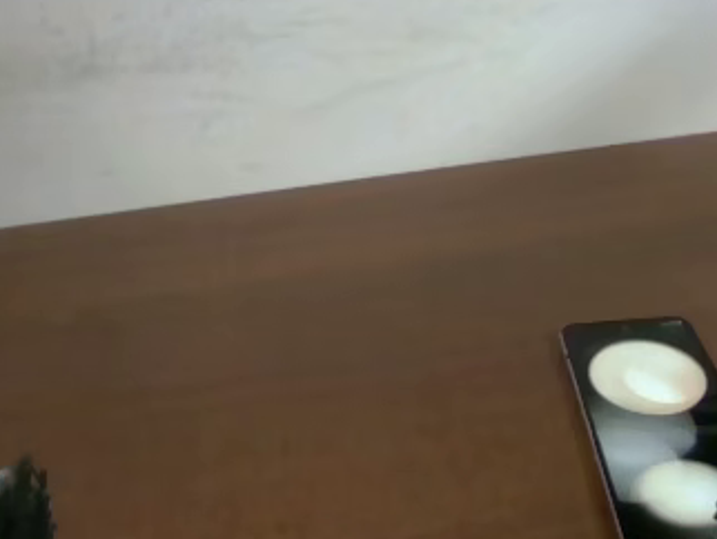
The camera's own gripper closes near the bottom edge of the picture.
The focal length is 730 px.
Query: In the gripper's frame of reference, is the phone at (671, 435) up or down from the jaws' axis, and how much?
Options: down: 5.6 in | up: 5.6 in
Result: down: 5.6 in
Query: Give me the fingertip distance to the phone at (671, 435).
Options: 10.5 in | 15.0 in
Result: 10.5 in
